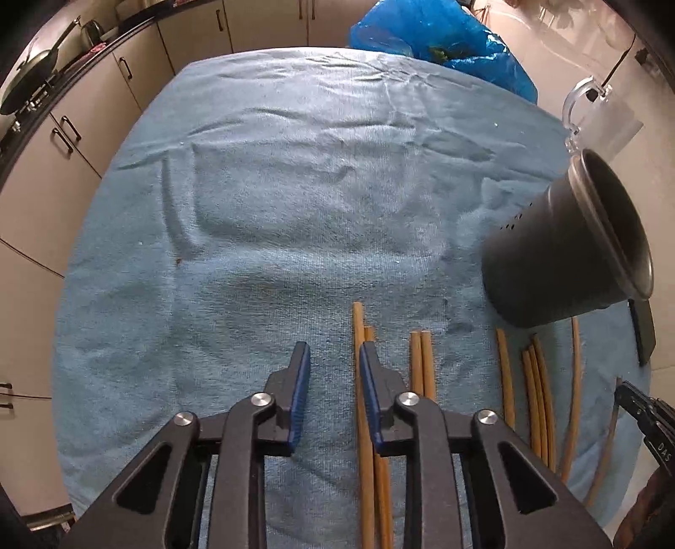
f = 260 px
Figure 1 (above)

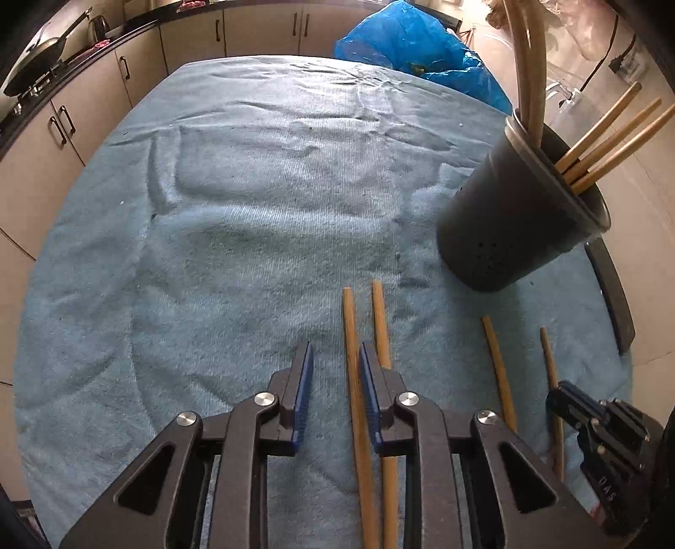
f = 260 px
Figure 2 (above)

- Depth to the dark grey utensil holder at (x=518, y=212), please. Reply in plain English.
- The dark grey utensil holder at (x=518, y=212) sits about 10.0 cm away.
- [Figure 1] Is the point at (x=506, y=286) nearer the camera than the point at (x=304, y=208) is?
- yes
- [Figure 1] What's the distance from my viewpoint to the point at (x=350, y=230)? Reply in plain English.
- 15.8 cm or so.
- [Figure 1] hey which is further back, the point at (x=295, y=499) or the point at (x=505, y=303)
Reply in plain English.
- I'd go with the point at (x=505, y=303).
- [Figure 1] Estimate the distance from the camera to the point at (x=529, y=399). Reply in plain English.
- Around 12.9 cm.
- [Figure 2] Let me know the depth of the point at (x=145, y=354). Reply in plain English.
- Estimated at 11.1 cm.
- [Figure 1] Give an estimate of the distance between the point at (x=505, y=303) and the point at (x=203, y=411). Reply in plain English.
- Around 19.1 cm.
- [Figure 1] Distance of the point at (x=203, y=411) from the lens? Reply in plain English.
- 11.9 cm.
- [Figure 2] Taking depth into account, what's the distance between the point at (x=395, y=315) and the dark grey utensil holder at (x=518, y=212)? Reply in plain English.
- Just about 8.9 cm.
